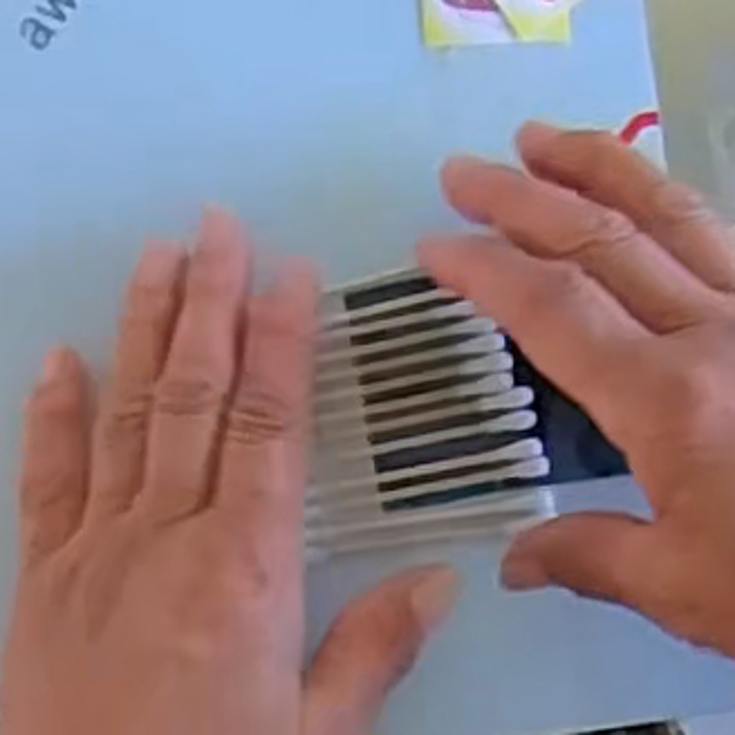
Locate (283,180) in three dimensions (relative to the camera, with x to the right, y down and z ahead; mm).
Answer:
(-23, -51, 396)

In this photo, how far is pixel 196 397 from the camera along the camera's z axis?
347 mm

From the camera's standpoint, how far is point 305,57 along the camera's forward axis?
0.395 metres

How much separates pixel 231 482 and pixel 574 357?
8.7cm

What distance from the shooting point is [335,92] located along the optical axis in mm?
394

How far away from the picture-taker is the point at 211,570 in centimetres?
32.2

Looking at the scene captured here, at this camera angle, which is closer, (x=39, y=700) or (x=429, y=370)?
(x=39, y=700)

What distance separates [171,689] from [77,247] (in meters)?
0.139

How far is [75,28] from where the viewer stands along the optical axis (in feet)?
1.299

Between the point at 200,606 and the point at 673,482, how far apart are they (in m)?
0.108

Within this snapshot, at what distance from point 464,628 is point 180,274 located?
118 millimetres

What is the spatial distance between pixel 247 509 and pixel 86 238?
10.6cm

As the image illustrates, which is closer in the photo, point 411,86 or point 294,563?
point 294,563

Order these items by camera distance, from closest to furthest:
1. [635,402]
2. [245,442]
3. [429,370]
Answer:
[635,402]
[245,442]
[429,370]

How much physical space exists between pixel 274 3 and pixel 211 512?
147mm

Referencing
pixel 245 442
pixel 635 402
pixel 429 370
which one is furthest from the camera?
pixel 429 370

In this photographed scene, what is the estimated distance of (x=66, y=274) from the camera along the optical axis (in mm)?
398

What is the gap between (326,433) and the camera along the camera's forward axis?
1.243ft

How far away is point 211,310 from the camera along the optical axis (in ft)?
1.170

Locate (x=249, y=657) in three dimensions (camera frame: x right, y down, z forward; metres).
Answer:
(-0.027, 0.066, 0.319)

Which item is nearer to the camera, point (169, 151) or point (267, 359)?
point (267, 359)

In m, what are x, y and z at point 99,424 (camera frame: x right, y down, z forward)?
(-0.066, 0.014, 0.354)

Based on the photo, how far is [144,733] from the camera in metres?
0.311
